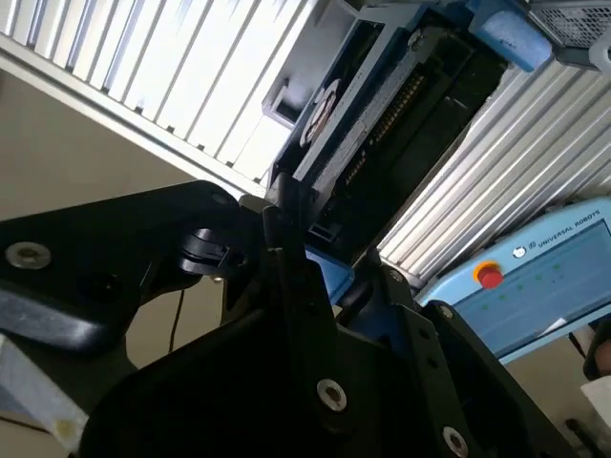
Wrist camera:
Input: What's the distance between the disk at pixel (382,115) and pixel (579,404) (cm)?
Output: 265.2 centimeters
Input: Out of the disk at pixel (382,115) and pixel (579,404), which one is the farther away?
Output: pixel (579,404)
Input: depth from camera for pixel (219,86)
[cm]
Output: 42.4 centimeters
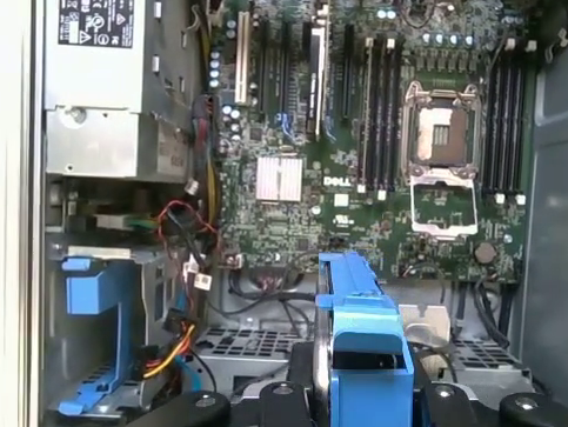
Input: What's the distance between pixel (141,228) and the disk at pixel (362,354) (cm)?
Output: 32.8 centimeters
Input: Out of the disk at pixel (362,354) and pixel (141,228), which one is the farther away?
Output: pixel (141,228)
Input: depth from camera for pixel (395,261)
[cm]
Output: 45.7 centimeters
